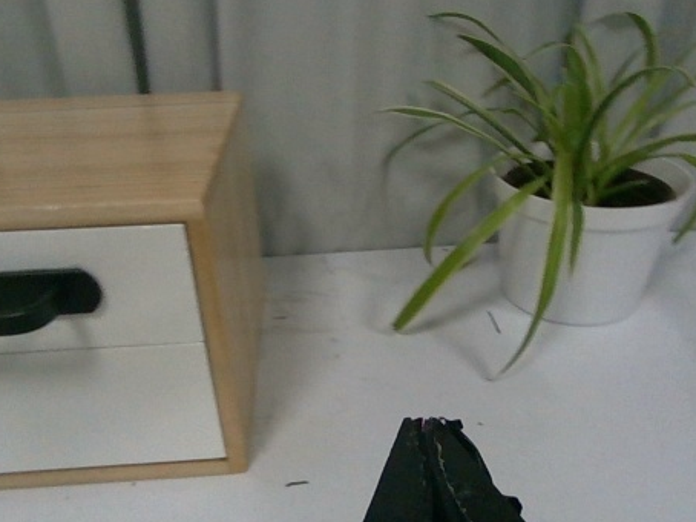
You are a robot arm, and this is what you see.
Q1. depth check: the cabinet at [147, 286] beyond point [253, 493]? Write 1 for yes and 0 for no.
A1. 0

Q2. Pick the nearer of point [394, 289] and point [195, 330].
A2. Should be point [195, 330].

Q3. Point [443, 459] and point [610, 13]: which one is nearer to the camera?
A3. Point [443, 459] is in front.

Q4. Point [365, 72] is it farther from camera than point [249, 508]? Write 1 for yes and 0 for no.
A4. 1

